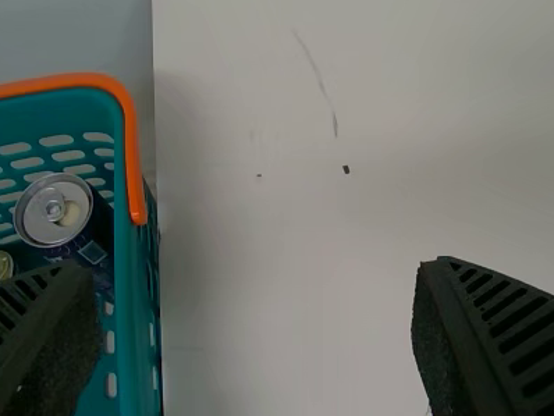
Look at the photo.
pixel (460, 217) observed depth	334 millimeters.
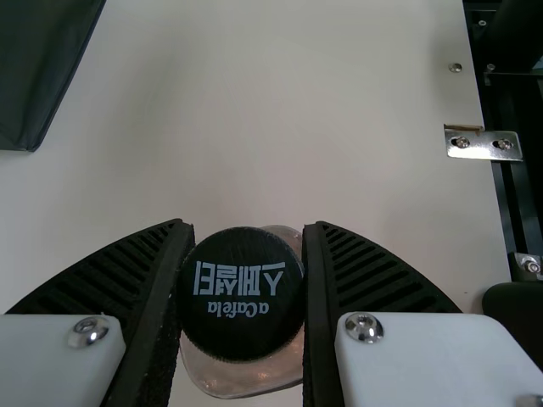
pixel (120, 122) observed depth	355 millimeters.
